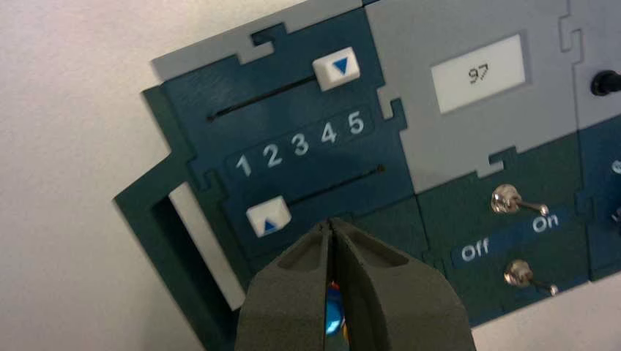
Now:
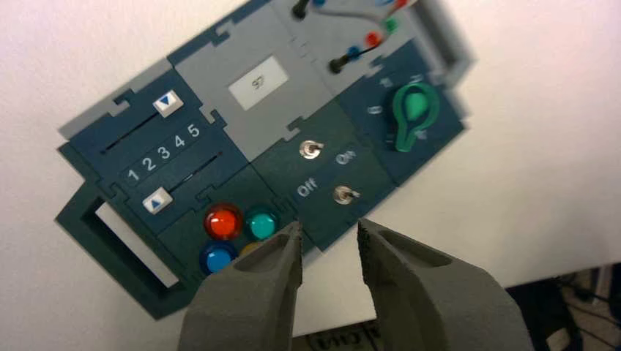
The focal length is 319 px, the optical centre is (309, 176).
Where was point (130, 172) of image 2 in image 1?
[241, 161]
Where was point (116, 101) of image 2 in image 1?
[255, 38]
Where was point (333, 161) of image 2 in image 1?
[528, 224]
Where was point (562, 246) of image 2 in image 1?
out of view
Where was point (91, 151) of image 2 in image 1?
[192, 110]
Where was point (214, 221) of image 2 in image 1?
hidden
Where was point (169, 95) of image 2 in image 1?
[350, 58]
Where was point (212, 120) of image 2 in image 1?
[388, 114]
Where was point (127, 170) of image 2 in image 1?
[237, 155]
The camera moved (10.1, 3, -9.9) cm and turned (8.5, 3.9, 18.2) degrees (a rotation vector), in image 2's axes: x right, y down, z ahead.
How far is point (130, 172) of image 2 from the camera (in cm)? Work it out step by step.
Match in image 1: (241, 161)
Lens distortion: small
Without the rotation = (241, 161) rotated by (-8.5, -3.9, -18.2) degrees = (224, 234)
Parallax in x = 224 − 130 = 94 px
Pixels from centre = 224 − 309 = -85 px
Depth = (focal length × move right − pixels from centre × move ahead) / parallax = (319 × 10.1 − (-85) × (-9.9)) / 94 = (3221.9 − 841.5) / 94 = 2380.4 / 94 = 25.3 cm
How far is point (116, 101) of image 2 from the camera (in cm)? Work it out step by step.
Match in image 1: (255, 38)
Lens distortion: small
Without the rotation = (255, 38) rotated by (-8.5, -3.9, -18.2) degrees = (204, 114)
Parallax in x = 204 − 116 = 88 px
Pixels from centre = 204 − 309 = -105 px
Depth = (focal length × move right − pixels from centre × move ahead) / parallax = (319 × 10.1 − (-105) × (-9.9)) / 88 = (3221.9 − 1039.5) / 88 = 2182.4 / 88 = 24.8 cm
